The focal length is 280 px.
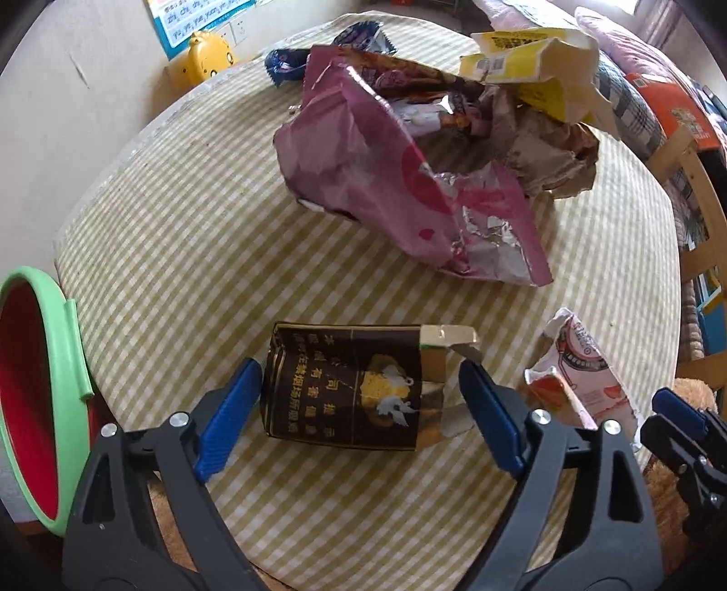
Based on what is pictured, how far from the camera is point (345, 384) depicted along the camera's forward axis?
10.0cm

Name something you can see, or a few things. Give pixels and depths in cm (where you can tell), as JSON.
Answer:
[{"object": "red liner", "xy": [27, 387]}, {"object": "pink foil bag", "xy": [387, 182], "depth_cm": 10.1}, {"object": "yellow box", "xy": [532, 58]}, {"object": "checked tablecloth", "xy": [182, 227], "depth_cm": 14.6}, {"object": "blue wrapper", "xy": [286, 64], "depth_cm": 17.3}, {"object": "black cigarette pack", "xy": [345, 387], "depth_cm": 10.0}]

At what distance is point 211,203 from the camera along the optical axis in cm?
15.1

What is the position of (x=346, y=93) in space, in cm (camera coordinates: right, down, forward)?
(-0.5, -6.7, 8.1)

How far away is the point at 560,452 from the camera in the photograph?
0.164 feet

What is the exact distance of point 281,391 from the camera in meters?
0.103

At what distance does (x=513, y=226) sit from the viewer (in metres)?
0.133

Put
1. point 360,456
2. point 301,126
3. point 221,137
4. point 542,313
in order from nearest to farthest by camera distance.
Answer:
point 301,126 → point 360,456 → point 542,313 → point 221,137

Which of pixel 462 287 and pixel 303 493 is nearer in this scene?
pixel 303 493

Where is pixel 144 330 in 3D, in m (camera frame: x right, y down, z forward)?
(-0.125, 0.026, 0.124)

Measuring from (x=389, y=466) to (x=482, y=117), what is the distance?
193 millimetres

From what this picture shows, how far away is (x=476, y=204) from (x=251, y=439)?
0.164 meters

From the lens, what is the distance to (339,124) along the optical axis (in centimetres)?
8.7

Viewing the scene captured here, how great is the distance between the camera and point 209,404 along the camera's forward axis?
7.6 centimetres

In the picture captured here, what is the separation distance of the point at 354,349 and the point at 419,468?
7.1cm

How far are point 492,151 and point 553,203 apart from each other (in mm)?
68

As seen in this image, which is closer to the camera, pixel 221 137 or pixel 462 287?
pixel 462 287

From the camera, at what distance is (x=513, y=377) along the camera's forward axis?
4.87 inches
